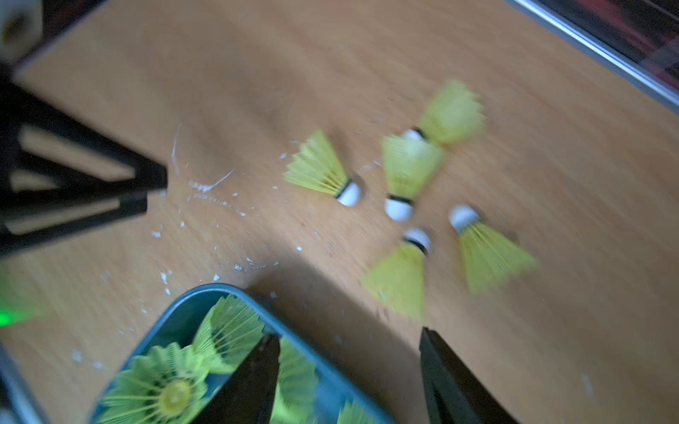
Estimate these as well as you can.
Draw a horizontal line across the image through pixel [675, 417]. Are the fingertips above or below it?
In the image, the fingertips are above pixel [675, 417].
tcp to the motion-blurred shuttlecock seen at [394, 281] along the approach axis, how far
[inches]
The forward offset of the motion-blurred shuttlecock seen at [394, 281] from the gripper's fingertips along the tool axis is 4.8 inches.
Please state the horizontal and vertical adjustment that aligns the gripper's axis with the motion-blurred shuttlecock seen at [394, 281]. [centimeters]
To center the motion-blurred shuttlecock seen at [394, 281] on the tool axis, the gripper moves 5.3 centimeters to the right and 7.9 centimeters down.
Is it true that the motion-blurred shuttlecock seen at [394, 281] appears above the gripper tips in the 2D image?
Yes.
